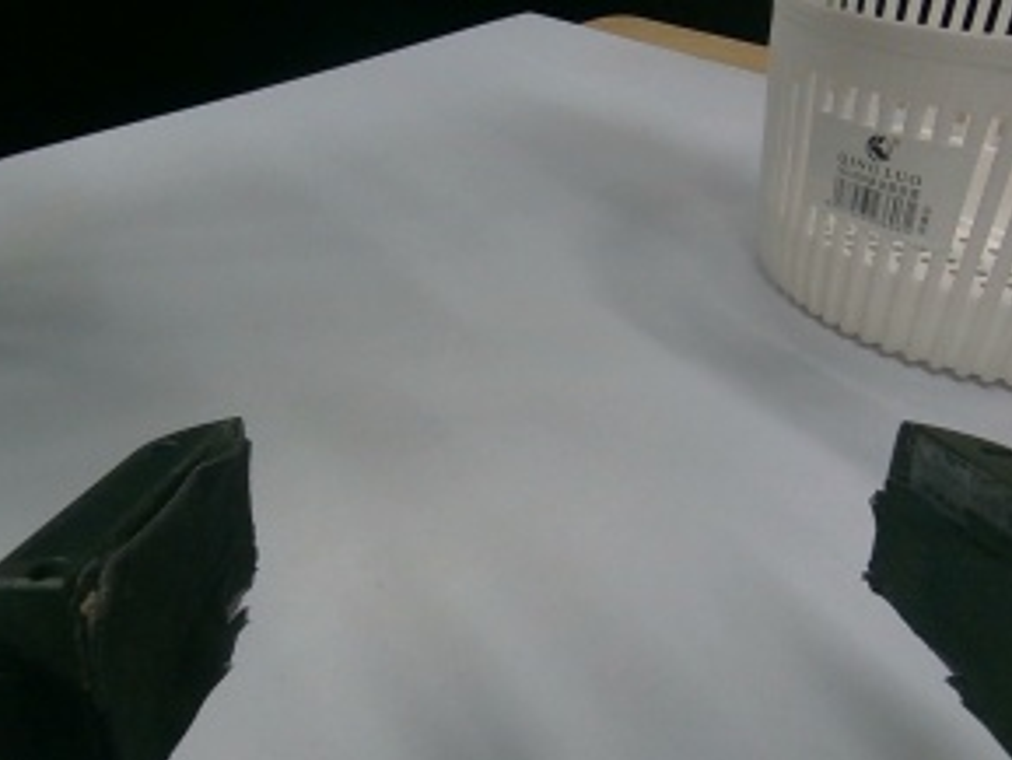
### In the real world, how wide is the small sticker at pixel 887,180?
2.6 cm.

